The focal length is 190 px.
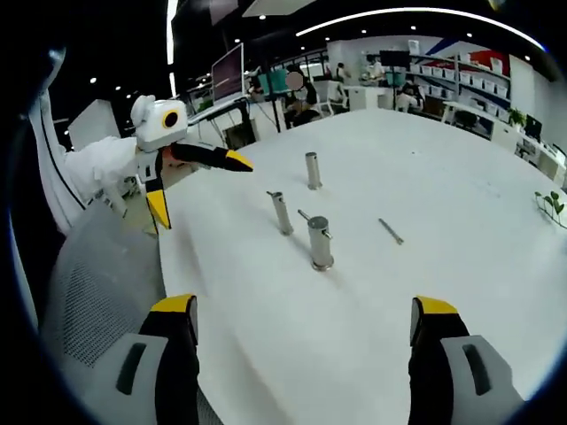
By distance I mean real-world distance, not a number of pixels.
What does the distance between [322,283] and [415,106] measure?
461.0cm

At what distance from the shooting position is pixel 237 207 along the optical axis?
0.331m

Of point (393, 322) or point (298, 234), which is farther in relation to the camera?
point (298, 234)

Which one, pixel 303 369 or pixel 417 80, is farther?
pixel 417 80

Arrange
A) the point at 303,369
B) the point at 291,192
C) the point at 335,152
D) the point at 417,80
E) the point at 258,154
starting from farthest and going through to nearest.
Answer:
the point at 417,80 → the point at 258,154 → the point at 335,152 → the point at 291,192 → the point at 303,369

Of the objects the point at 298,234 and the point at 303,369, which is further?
the point at 298,234

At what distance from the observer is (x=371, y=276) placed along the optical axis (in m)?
0.185

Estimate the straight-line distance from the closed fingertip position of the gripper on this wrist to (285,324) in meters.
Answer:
0.059

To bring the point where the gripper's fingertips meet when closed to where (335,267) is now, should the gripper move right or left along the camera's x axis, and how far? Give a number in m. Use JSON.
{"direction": "right", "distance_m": 0.041}

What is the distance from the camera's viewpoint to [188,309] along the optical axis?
6.3 cm

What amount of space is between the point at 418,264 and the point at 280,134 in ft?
2.081

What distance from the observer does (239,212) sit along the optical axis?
319 millimetres

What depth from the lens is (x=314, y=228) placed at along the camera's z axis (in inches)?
6.63

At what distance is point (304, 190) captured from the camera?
334mm

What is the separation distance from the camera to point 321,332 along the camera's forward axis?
0.151m

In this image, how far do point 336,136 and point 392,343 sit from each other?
555 millimetres

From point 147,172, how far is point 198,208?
0.190 metres

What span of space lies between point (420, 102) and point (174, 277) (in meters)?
4.962

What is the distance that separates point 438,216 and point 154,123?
1.374ft

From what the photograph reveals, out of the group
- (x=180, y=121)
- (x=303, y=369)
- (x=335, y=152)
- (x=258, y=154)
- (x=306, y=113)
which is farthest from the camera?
(x=306, y=113)

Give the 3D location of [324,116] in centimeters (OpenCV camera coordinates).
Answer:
(41.5, -140.7, 235.6)

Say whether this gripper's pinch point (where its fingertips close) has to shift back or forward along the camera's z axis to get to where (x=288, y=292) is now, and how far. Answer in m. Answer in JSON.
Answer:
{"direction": "forward", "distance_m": 0.065}

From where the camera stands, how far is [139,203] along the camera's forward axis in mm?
2525

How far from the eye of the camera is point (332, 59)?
12.321 ft

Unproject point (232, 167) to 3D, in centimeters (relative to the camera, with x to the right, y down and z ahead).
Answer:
(-9.3, -7.3, 26.3)

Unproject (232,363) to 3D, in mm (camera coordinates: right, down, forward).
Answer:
(-61, 142, 133)

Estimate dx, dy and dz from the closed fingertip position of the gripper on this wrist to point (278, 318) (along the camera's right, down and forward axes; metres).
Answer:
(-0.020, 0.040, 0.043)
